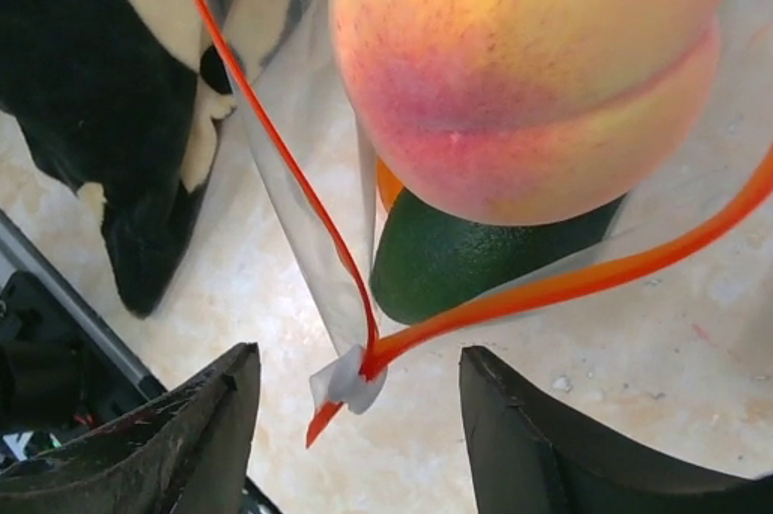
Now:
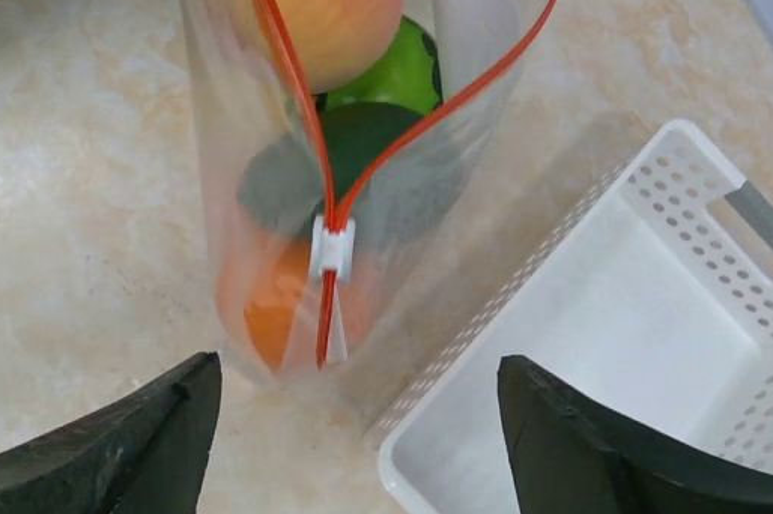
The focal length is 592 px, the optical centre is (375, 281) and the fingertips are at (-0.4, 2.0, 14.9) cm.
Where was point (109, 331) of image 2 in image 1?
[439, 401]
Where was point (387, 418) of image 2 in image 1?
out of view
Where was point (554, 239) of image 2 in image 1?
out of view
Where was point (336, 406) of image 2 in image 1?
[747, 393]
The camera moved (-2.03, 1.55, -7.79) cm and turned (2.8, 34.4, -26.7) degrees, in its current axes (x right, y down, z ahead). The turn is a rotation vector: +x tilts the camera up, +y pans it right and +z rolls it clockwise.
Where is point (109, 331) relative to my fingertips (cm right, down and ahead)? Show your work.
Match in image 1: (439, 401)
Lens distortion: small
With the camera's turn undone = (439, 401) rotated by (-2.8, -34.4, 26.7) degrees = (-15, 378)
Disparity in x = -15 − 109 = -124 px
Pixels from centre = -15 − 375 = -390 px
Depth = (focal length × move right − pixels from centre × move ahead) / disparity = (592 × (-2.03) − (-390) × (-7.79)) / (-124) = (-1201.76 − 3038.1) / (-124) = -4239.86 / (-124) = 34.2 cm
Right of the camera ≈ -15.6 cm
Down from the camera ≈ 2.9 cm
Offset = (right, down, depth) − fingertips = (-15.6, 2.9, 34.2) − (-0.4, 2.0, 14.9) = (-15.2, 0.9, 19.3) cm
Between the fingers? no
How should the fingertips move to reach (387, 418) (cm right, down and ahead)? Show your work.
Match in image 1: out of view, so can't triangulate
Depth ≈ 36.0 cm
Right of the camera = (x − centre x) × depth / focal length = (387 − 375) × 36.0 / 592 = 0.7 cm
Down from the camera = (y − centre y) × depth / focal length = (418 − 281) × 36.0 / 592 = 8.3 cm
Offset = (right, down, depth) − fingertips = (0.7, 8.3, 36.0) − (-0.4, 2.0, 14.9) = (1.1, 6.3, 21.1) cm
Between the fingers? no
